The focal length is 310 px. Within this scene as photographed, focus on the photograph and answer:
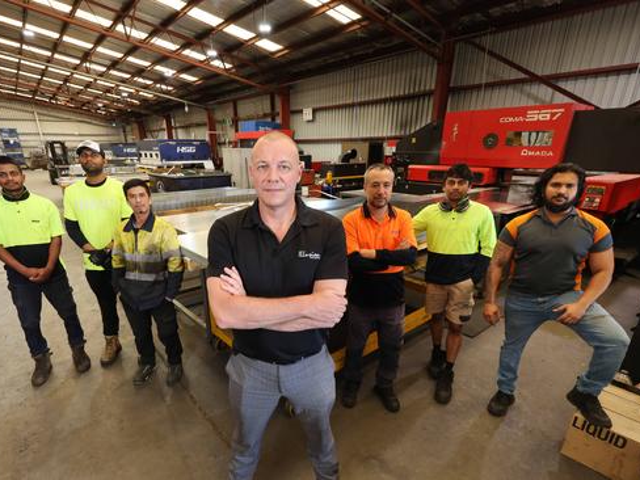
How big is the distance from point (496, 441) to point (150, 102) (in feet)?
89.5

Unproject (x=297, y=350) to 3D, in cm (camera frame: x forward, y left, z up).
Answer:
(141, 11, -51)

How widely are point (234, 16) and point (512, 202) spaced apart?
27.4 ft

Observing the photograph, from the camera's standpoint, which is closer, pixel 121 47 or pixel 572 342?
pixel 572 342

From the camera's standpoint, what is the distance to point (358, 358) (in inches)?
96.8

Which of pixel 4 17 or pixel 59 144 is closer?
pixel 4 17

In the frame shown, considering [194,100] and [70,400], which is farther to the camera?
[194,100]

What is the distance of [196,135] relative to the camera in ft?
72.2

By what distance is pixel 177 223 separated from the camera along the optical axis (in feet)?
11.6

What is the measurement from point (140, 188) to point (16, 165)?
1057 mm

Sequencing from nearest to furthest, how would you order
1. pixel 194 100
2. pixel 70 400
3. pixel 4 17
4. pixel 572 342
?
1. pixel 70 400
2. pixel 572 342
3. pixel 4 17
4. pixel 194 100

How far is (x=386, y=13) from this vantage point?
748cm

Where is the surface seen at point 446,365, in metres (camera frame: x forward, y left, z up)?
(2.73, -1.08, -1.08)

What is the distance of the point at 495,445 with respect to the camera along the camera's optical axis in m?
2.25

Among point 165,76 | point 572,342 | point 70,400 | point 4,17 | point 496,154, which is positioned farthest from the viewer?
point 165,76

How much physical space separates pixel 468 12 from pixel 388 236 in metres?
7.60

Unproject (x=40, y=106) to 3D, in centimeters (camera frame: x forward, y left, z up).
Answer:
(2558, 2423, 1151)

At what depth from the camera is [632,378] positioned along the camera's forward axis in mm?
2611

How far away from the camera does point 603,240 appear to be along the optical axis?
2.07 metres

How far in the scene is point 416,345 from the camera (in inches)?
134

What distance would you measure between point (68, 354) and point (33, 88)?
28.4 m

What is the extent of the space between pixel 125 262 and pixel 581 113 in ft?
16.5

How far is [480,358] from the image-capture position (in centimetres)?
320
